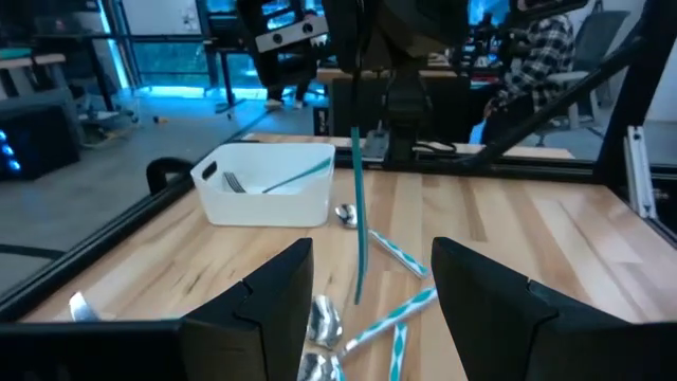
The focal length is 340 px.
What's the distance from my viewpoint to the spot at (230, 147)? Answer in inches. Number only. 22.6
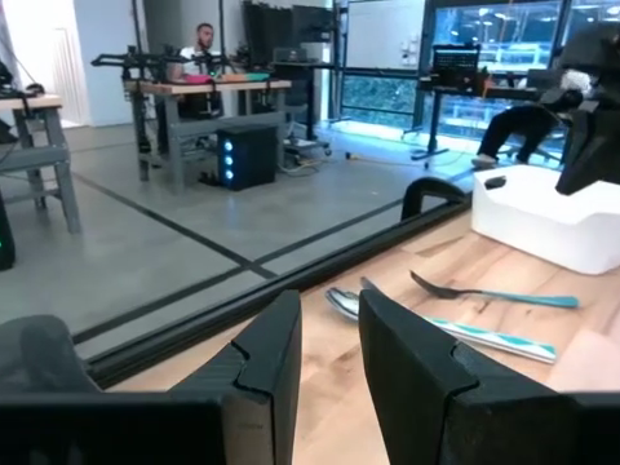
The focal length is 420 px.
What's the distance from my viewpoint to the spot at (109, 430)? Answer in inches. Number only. 1.4
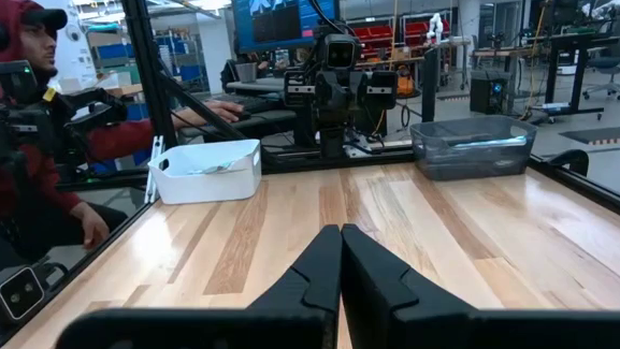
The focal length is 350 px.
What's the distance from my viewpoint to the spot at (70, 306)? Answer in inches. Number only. 15.2
